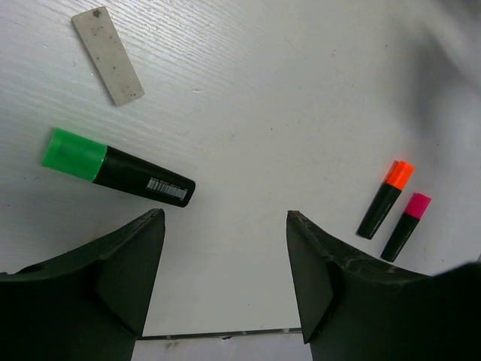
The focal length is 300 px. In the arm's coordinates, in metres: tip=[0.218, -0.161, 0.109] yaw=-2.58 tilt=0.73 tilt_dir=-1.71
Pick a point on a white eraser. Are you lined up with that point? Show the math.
White eraser: at (94, 25)
Going straight down, the gripper lands at: (168, 169)
Offset right in the image ≈ -0.039 m
Offset up in the image ≈ 0.094 m
Image right, in the arm's axes = (cos(yaw), sin(yaw)) = (cos(-2.58), sin(-2.58)) = (-0.846, -0.533)
Image up, in the arm's axes = (-sin(yaw), cos(yaw)) = (0.533, -0.846)
Move = offset right × image right + offset up × image up = -0.039 × (-0.846, -0.533) + 0.094 × (0.533, -0.846) = (0.083, -0.059) m
Goal = tip + move = (0.218, -0.161) + (0.083, -0.059) = (0.301, -0.220) m
Length of the move = √(0.083² + (-0.059)²) = 0.102 m
Lined up (within 0.02 m)? 0.102 ≥ 0.02, so no
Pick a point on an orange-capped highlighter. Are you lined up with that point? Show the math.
Orange-capped highlighter: at (396, 180)
Going straight down, the gripper lands at: (168, 169)
Offset right in the image ≈ 0.274 m
Offset up in the image ≈ -0.052 m
Image right, in the arm's axes = (cos(yaw), sin(yaw)) = (cos(-2.58), sin(-2.58)) = (-0.846, -0.533)
Image up, in the arm's axes = (-sin(yaw), cos(yaw)) = (0.533, -0.846)
Move = offset right × image right + offset up × image up = 0.274 × (-0.846, -0.533) + (-0.052) × (0.533, -0.846) = (-0.260, -0.102) m
Goal = tip + move = (0.218, -0.161) + (-0.260, -0.102) = (-0.042, -0.263) m
Length of the move = √((-0.260)² + (-0.102)²) = 0.279 m
Lined up (within 0.02 m)? 0.279 ≥ 0.02, so no
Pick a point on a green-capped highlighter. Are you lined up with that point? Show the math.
Green-capped highlighter: at (72, 154)
Going straight down, the gripper lands at: (168, 169)
Offset right in the image ≈ -0.063 m
Offset up in the image ≈ 0.021 m
Image right, in the arm's axes = (cos(yaw), sin(yaw)) = (cos(-2.58), sin(-2.58)) = (-0.846, -0.533)
Image up, in the arm's axes = (-sin(yaw), cos(yaw)) = (0.533, -0.846)
Move = offset right × image right + offset up × image up = -0.063 × (-0.846, -0.533) + 0.021 × (0.533, -0.846) = (0.064, 0.016) m
Goal = tip + move = (0.218, -0.161) + (0.064, 0.016) = (0.282, -0.145) m
Length of the move = √(0.064² + 0.016²) = 0.066 m
Lined up (within 0.02 m)? 0.066 ≥ 0.02, so no
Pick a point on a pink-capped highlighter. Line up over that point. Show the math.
Pink-capped highlighter: at (418, 204)
Going straight down, the gripper lands at: (168, 169)
Offset right in the image ≈ 0.337 m
Offset up in the image ≈ -0.099 m
Image right, in the arm's axes = (cos(yaw), sin(yaw)) = (cos(-2.58), sin(-2.58)) = (-0.846, -0.533)
Image up, in the arm's axes = (-sin(yaw), cos(yaw)) = (0.533, -0.846)
Move = offset right × image right + offset up × image up = 0.337 × (-0.846, -0.533) + (-0.099) × (0.533, -0.846) = (-0.338, -0.096) m
Goal = tip + move = (0.218, -0.161) + (-0.338, -0.096) = (-0.120, -0.257) m
Length of the move = √((-0.338)² + (-0.096)²) = 0.351 m
Lined up already (within 0.02 m)? 0.351 ≥ 0.02, so no
